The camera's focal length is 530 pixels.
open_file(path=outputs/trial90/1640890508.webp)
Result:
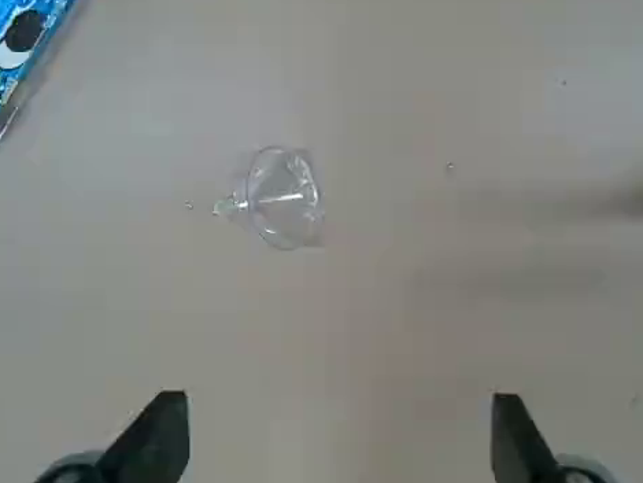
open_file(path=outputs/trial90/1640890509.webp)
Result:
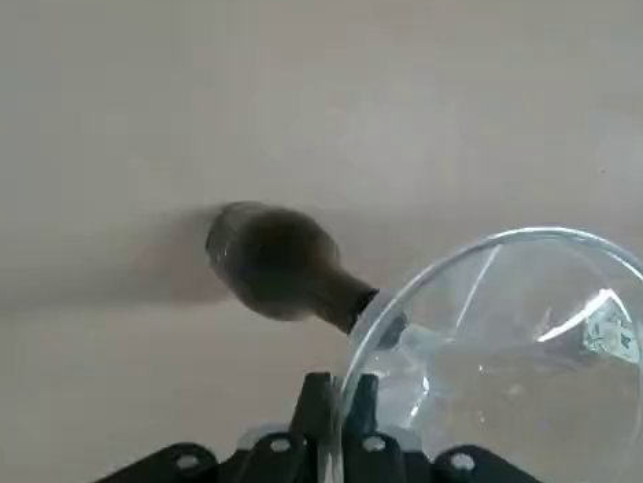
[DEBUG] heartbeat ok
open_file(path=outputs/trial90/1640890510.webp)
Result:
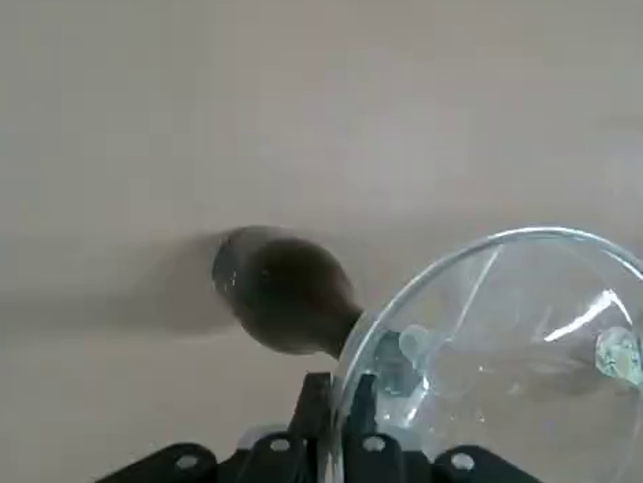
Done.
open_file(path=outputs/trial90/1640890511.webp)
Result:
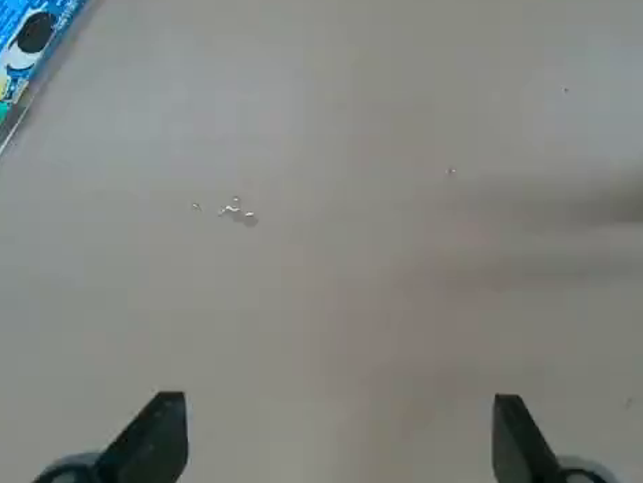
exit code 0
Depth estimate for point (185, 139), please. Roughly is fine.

632 mm

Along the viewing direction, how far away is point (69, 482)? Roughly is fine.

104 mm

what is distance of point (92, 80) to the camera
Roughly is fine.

630 mm

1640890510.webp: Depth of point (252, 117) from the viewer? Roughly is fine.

504 mm

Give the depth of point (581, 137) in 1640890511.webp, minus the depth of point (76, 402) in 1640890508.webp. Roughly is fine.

-94 mm

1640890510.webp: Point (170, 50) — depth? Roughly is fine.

476 mm

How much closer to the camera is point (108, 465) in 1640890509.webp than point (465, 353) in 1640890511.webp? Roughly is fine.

134 mm

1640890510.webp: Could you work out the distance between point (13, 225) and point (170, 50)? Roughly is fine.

196 mm

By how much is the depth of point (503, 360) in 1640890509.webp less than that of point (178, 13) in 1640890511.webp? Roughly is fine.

432 mm

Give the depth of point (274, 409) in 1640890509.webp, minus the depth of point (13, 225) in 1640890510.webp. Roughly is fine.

109 mm

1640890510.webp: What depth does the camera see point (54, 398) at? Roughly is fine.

474 mm

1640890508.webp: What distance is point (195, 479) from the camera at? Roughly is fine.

691 mm

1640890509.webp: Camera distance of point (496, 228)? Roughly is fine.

626 mm

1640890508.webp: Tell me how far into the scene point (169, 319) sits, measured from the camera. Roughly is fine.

659 mm

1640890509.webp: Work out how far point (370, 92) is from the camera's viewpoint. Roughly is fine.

554 mm

